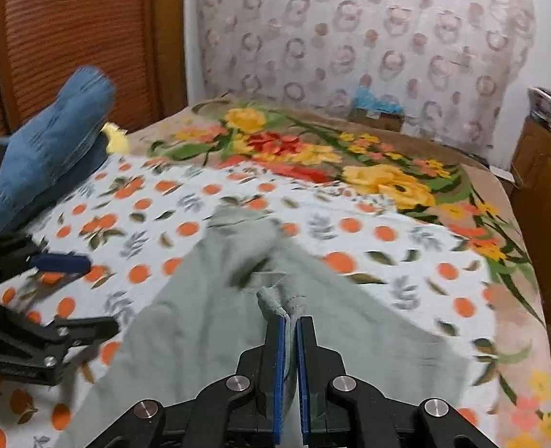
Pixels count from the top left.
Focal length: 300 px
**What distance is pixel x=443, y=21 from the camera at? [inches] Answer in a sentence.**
The depth is 51.1 inches.

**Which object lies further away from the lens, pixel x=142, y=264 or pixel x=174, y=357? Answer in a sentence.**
Pixel x=142, y=264 is more distant.

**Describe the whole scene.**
A grey cloth lies bunched up on a white sheet with orange and grey shapes, with black gripper parts in front of it. Beneath and behind is a colourful floral cover with yellow, orange and red flowers. A blue, cushion-like item is on the left, and a pale patterned surface and brown wood are at the back.

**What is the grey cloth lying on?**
It is lying on a white cloth with an orange and grey pattern.

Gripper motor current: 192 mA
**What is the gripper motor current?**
The gripper motor current is 192 mA.

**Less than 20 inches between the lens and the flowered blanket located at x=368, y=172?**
No

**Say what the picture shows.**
A black gripper is over a crumpled grey cloth that lies on patterned fabric.

